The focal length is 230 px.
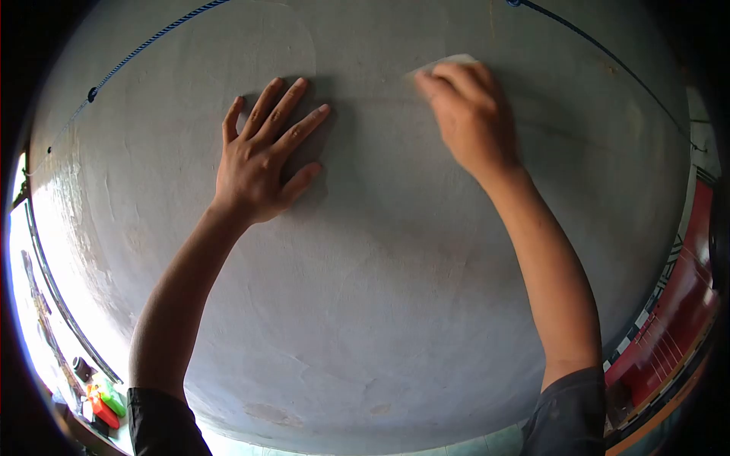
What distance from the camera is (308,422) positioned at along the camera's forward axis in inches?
24.91

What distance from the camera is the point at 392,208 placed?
29.2 cm

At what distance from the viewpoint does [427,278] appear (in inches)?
13.61

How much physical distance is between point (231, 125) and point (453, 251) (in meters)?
0.341

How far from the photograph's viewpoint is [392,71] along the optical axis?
0.217 meters

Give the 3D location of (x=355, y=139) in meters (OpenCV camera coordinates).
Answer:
(-0.017, -0.111, 0.251)

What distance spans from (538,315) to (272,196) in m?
0.340

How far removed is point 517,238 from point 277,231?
0.297 m

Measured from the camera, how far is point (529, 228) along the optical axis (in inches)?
7.86

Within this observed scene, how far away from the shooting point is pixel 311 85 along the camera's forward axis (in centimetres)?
21.7

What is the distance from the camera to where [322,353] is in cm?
41.9

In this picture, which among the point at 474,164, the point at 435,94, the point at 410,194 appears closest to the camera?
the point at 435,94

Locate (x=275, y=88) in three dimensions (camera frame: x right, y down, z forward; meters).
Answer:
(-0.105, -0.165, 0.206)

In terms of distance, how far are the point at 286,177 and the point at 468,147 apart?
7.88 inches

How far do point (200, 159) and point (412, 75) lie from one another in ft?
0.951

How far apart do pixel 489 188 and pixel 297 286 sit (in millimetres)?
295

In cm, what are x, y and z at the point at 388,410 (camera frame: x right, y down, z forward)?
(5.8, 54.0, 57.9)

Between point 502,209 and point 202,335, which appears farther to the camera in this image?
point 202,335

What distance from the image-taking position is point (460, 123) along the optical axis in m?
0.194

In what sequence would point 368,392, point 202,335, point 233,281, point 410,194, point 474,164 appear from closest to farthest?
point 474,164, point 410,194, point 233,281, point 202,335, point 368,392

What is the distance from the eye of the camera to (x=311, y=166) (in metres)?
0.254

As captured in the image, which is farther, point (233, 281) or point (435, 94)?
point (233, 281)

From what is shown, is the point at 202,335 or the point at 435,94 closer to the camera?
the point at 435,94
